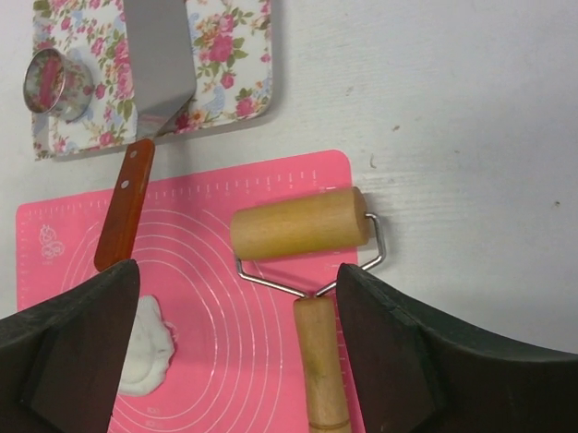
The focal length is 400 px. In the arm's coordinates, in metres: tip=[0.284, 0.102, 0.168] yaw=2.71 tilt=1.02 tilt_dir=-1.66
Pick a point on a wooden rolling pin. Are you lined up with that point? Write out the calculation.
Wooden rolling pin: pixel (314, 223)
Spot straight below the gripper: (345, 258)
Offset right in the picture ≈ -0.011 m
Offset up in the picture ≈ 0.024 m
Picture right, in the arm's axes = (cos(yaw), sin(yaw)) = (cos(2.71), sin(2.71)) = (-0.908, 0.418)
Picture up, in the arm's axes = (-sin(yaw), cos(yaw)) = (-0.418, -0.908)
Move = offset right * picture right + offset up * picture up = -0.011 * (-0.908, 0.418) + 0.024 * (-0.418, -0.908) = (0.000, -0.026) m
Target = tip + move = (0.284, 0.102) + (0.000, -0.026) = (0.284, 0.076) m
Length of the move = sqrt(0.000^2 + (-0.026)^2) = 0.026 m
Lined up (within 0.02 m)? 0.026 >= 0.02, so no
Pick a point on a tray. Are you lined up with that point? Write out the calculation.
Tray: pixel (77, 25)
Spot straight below the gripper: (345, 258)
Offset right in the picture ≈ -0.290 m
Offset up in the picture ≈ 0.250 m
Picture right, in the arm's axes = (cos(yaw), sin(yaw)) = (cos(2.71), sin(2.71)) = (-0.908, 0.418)
Picture up, in the arm's axes = (-sin(yaw), cos(yaw)) = (-0.418, -0.908)
Move = offset right * picture right + offset up * picture up = -0.290 * (-0.908, 0.418) + 0.250 * (-0.418, -0.908) = (0.159, -0.348) m
Target = tip + move = (0.284, 0.102) + (0.159, -0.348) = (0.443, -0.246) m
Length of the move = sqrt(0.159^2 + (-0.348)^2) = 0.383 m
Lined up (within 0.02 m)? 0.383 >= 0.02, so no
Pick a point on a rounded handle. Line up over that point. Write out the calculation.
Rounded handle: pixel (327, 414)
Spot straight below the gripper: (345, 258)
Offset right in the picture ≈ -0.006 m
Offset up in the picture ≈ -0.104 m
Picture right, in the arm's axes = (cos(yaw), sin(yaw)) = (cos(2.71), sin(2.71)) = (-0.908, 0.418)
Picture up, in the arm's axes = (-sin(yaw), cos(yaw)) = (-0.418, -0.908)
Move = offset right * picture right + offset up * picture up = -0.006 * (-0.908, 0.418) + (-0.104) * (-0.418, -0.908) = (0.049, 0.092) m
Target = tip + move = (0.284, 0.102) + (0.049, 0.092) = (0.333, 0.194) m
Length of the move = sqrt(0.049^2 + 0.092^2) = 0.104 m
Lined up already (within 0.02 m)? 0.104 >= 0.02, so no
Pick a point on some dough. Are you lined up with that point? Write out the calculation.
Dough: pixel (150, 345)
Spot straight below the gripper: (345, 258)
Offset right in the picture ≈ -0.178 m
Offset up in the picture ≈ -0.083 m
Picture right, in the arm's axes = (cos(yaw), sin(yaw)) = (cos(2.71), sin(2.71)) = (-0.908, 0.418)
Picture up, in the arm's axes = (-sin(yaw), cos(yaw)) = (-0.418, -0.908)
Move = offset right * picture right + offset up * picture up = -0.178 * (-0.908, 0.418) + (-0.083) * (-0.418, -0.908) = (0.196, 0.001) m
Target = tip + move = (0.284, 0.102) + (0.196, 0.001) = (0.480, 0.103) m
Length of the move = sqrt(0.196^2 + 0.001^2) = 0.196 m
Lined up (within 0.02 m)? 0.196 >= 0.02, so no
